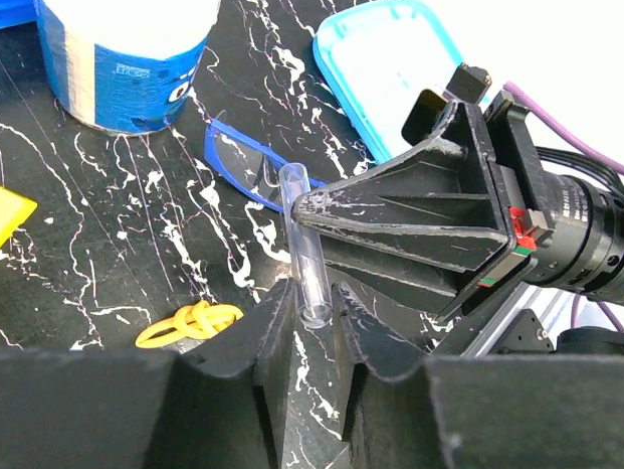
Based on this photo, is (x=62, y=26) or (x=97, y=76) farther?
(x=97, y=76)

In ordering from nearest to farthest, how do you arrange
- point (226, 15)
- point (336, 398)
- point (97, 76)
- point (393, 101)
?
point (97, 76)
point (336, 398)
point (226, 15)
point (393, 101)

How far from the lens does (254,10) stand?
429mm

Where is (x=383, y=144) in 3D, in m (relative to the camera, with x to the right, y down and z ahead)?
(0.082, -0.104, 0.452)

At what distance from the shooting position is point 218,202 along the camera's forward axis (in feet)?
1.15

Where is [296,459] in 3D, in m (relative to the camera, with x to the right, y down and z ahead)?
(-0.013, 0.188, 0.323)

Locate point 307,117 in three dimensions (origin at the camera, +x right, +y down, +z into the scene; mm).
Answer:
(-4, -126, 424)

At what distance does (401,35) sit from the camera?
528 mm

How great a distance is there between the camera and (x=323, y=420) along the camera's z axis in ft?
1.12

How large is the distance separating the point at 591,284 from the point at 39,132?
377 mm

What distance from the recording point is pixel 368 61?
0.48 metres

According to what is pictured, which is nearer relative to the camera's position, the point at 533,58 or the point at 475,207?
the point at 475,207

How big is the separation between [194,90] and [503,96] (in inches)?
10.98

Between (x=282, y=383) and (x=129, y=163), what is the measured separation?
0.28m

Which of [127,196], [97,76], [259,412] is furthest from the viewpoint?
[127,196]

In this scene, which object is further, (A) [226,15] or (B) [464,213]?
(A) [226,15]

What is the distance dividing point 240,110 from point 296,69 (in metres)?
0.09

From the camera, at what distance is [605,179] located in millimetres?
195

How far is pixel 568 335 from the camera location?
0.37 meters

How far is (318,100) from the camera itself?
43.7cm

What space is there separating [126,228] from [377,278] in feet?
0.73

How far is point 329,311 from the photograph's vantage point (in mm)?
138
